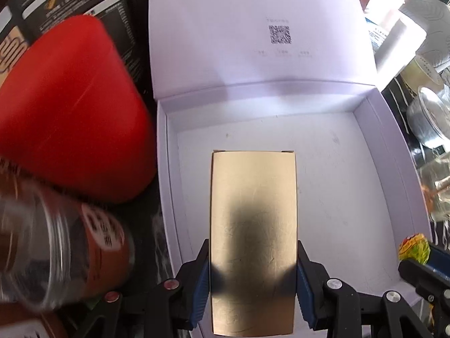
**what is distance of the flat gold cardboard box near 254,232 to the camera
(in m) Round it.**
It's 0.10 m away.

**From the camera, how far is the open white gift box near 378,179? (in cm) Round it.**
Somewhere near 20 cm.

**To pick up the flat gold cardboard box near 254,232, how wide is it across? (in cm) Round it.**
Roughly 4 cm.

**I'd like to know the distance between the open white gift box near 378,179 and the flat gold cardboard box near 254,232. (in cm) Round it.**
My estimate is 18 cm.

